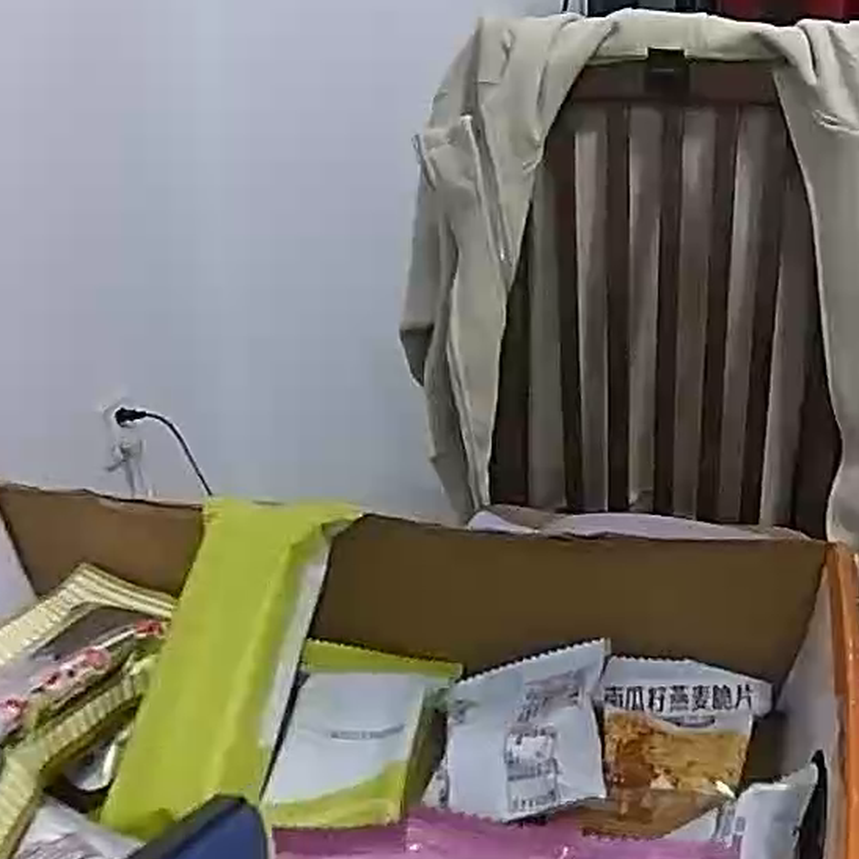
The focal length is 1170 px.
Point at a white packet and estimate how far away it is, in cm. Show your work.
Pixel: (523, 727)
Edge pixels: (448, 729), (598, 732)
Apparent size = sqrt((598 - 448)**2 + (732 - 729)**2) = 150 px
Physical size ~ 4.5 cm
Distance from the camera = focal length * physical size / apparent size = 1170 * 4.5 / 150 = 35.1 cm
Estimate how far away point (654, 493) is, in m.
1.216
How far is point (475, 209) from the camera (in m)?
1.111
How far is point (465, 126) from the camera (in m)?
1.094
